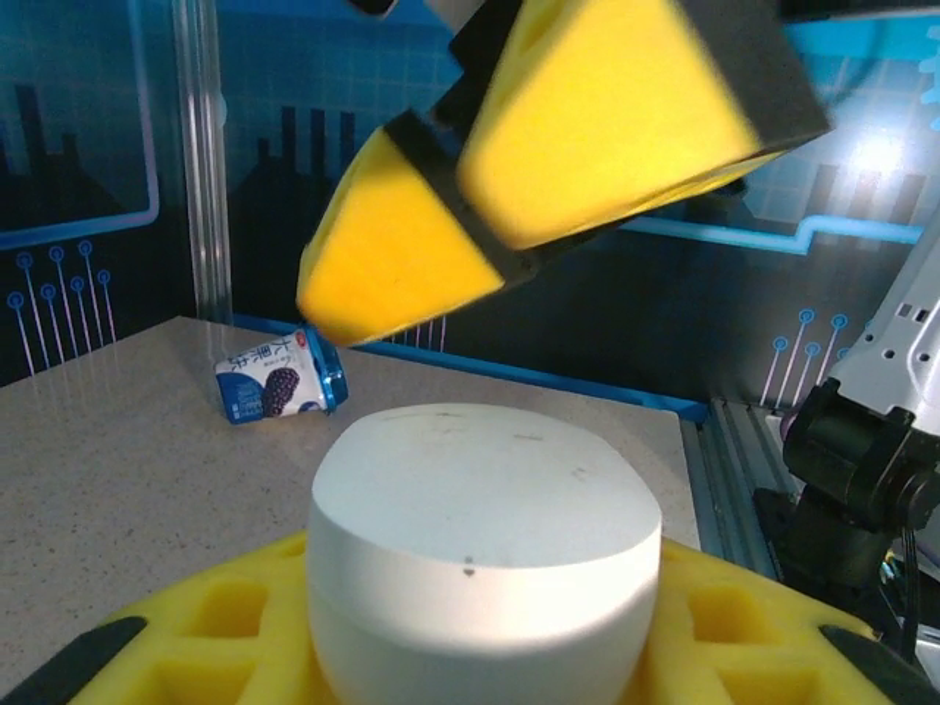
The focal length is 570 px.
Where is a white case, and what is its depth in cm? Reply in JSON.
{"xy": [485, 545], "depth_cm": 5.0}
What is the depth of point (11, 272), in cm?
58.5
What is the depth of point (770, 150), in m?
0.08
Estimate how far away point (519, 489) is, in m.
0.06
